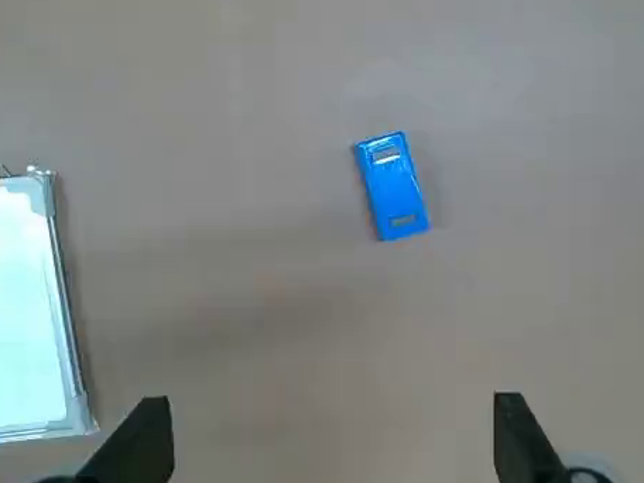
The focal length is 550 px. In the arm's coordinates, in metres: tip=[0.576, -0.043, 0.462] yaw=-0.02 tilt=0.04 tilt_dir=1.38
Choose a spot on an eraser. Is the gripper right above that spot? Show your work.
Eraser: at (390, 185)
Going straight down, the gripper lands at: (358, 223)
Error right in the image ~ 0.034 m
Error up in the image ~ 0.043 m
Image right, in the arm's axes = (cos(yaw), sin(yaw)) = (cos(-0.02), sin(-0.02)) = (1.000, -0.020)
Image up, in the arm's axes = (-sin(yaw), cos(yaw)) = (0.020, 1.000)
Move = error right * image right + error up * image up = 0.034 * (1.000, -0.020) + 0.043 * (0.020, 1.000) = (0.035, 0.042) m
Goal = tip + move = (0.576, -0.043) + (0.035, 0.042) = (0.611, -0.001) m
Distance to move = sqrt(0.035**2 + 0.042**2) = 0.055 m
Lined up (within 0.02 m)? 0.055 >= 0.02, so no
